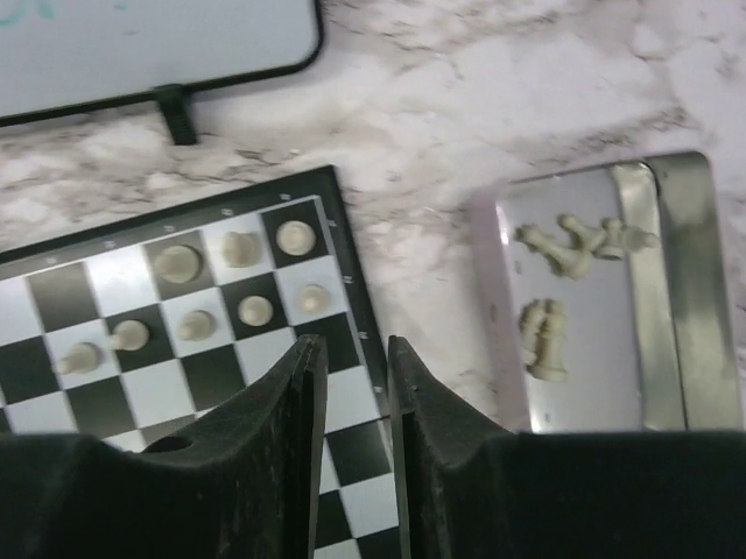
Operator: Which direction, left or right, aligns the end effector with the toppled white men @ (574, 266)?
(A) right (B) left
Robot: (A)
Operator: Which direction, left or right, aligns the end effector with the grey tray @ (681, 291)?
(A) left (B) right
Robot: (B)
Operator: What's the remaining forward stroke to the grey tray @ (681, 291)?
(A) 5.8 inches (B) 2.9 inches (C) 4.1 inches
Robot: (C)
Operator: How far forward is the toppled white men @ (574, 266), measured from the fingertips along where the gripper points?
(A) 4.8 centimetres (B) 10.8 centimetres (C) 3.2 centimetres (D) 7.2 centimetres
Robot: (B)
